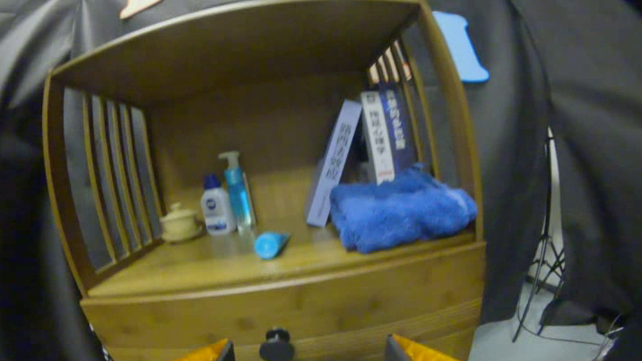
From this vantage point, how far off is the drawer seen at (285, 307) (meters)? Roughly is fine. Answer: Looks like 0.30 meters.
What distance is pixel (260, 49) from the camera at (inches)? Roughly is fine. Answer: 19 inches, roughly.
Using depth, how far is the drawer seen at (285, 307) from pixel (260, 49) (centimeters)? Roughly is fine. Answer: Looks like 49 centimeters.
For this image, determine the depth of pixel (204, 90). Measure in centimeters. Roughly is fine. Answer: The camera is 64 centimeters from pixel (204, 90).
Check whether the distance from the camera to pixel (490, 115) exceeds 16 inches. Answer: yes
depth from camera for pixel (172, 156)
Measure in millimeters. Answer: 652 millimeters, roughly.
